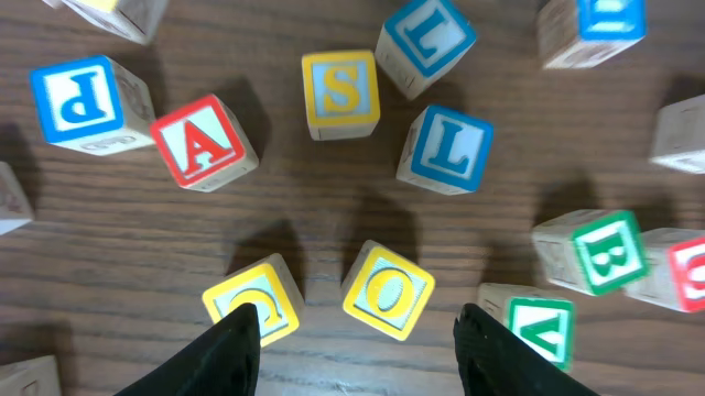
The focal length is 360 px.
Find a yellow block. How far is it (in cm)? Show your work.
Position in the image: (388, 285)
Opposite edges: (368, 323), (404, 257)
Span in pixels = √((404 − 368)² + (323 − 257)²) = 75 px
Physical span ≈ 3.0 cm
Depth = focal length × physical span ÷ span in pixels = 360 × 3.0 ÷ 75 = 14.4 cm
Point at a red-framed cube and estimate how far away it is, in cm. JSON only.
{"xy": [209, 155], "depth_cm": 14.0}
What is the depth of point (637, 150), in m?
0.186
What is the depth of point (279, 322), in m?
0.140
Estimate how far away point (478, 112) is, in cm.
18.0
